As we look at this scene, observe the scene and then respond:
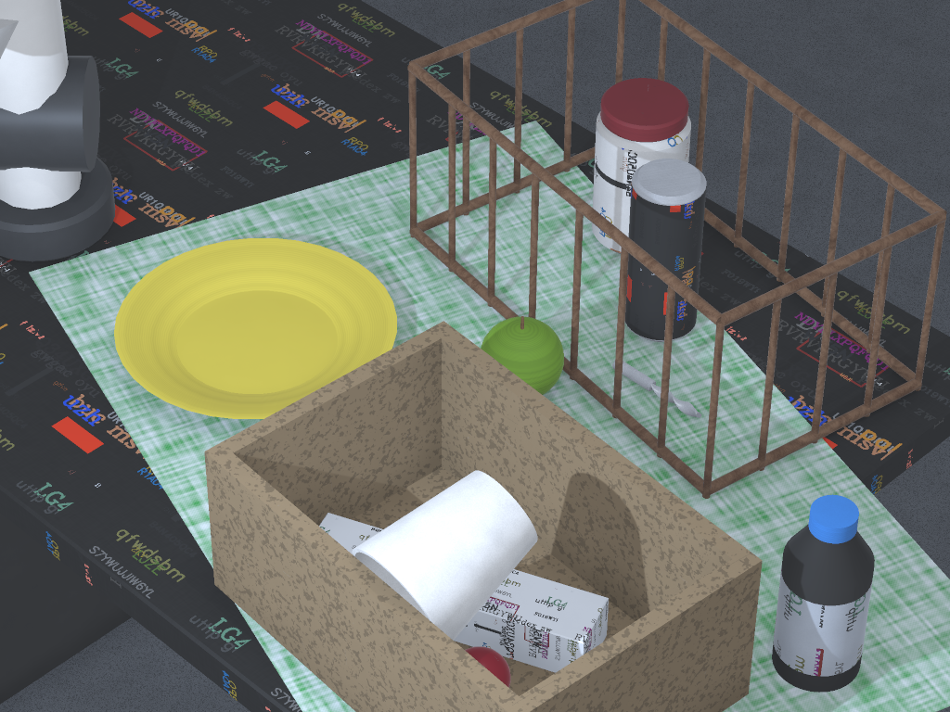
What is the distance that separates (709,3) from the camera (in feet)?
13.43

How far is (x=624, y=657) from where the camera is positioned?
164.9cm

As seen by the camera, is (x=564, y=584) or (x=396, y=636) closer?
(x=396, y=636)

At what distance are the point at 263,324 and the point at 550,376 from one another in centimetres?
22.7

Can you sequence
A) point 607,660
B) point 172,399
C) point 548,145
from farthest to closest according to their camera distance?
1. point 548,145
2. point 172,399
3. point 607,660

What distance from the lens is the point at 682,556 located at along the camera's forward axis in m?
1.75

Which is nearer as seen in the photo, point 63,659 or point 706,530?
point 706,530

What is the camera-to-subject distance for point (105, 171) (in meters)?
2.14

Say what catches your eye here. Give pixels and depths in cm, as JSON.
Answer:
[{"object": "cup", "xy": [452, 550], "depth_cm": 166.9}, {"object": "bottle", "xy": [823, 599], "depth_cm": 172.7}]

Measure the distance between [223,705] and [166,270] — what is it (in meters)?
1.06

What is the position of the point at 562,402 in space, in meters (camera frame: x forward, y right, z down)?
(1.992, 0.063, 0.033)

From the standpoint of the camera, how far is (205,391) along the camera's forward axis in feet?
6.52

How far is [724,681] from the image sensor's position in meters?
1.75

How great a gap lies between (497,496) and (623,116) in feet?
1.49

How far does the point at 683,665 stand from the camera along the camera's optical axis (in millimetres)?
1702

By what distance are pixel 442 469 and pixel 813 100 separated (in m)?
2.08

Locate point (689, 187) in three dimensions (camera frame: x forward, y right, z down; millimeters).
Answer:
(1964, 151, -119)

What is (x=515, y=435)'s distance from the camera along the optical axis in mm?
1840
